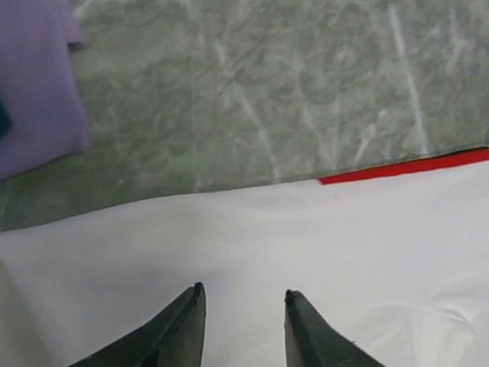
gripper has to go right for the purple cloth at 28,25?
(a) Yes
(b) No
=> (b)
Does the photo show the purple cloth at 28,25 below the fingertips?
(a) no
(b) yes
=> (a)
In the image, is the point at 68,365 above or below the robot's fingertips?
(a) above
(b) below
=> (b)
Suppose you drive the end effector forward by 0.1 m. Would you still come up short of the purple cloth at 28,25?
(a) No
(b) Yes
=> (a)
